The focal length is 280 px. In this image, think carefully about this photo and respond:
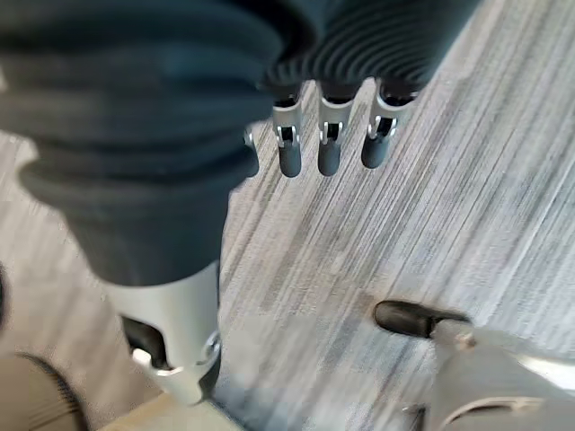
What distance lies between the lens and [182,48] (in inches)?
1.75

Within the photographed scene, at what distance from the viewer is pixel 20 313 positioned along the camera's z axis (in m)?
0.892

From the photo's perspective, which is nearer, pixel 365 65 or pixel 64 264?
pixel 365 65

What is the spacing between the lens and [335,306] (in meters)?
0.605

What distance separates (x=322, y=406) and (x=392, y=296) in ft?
0.896

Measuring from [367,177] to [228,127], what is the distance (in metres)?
0.592

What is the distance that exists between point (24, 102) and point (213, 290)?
0.179 feet

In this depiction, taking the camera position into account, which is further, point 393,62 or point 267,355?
point 267,355

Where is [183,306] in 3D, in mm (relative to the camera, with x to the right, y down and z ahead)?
(-23, 19, 71)

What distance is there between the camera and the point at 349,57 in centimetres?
7.2

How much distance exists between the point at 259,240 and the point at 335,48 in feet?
1.986

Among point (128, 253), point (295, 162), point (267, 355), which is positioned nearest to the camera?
point (128, 253)

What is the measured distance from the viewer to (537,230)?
516 mm

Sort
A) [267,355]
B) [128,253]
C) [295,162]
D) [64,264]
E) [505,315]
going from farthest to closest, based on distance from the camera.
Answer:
[64,264] > [267,355] > [505,315] > [295,162] > [128,253]

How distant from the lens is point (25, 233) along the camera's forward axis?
0.921 m

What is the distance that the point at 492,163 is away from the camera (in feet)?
1.782

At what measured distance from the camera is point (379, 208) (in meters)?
0.595

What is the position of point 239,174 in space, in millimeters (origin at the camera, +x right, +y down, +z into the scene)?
(-8, -13, 67)

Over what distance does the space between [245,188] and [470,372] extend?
21.60 inches

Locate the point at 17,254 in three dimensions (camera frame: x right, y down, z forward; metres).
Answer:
(-0.837, 0.082, 0.922)

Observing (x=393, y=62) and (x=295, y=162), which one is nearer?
(x=393, y=62)

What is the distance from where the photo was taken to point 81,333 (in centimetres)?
81.0

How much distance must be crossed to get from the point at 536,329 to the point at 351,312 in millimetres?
318
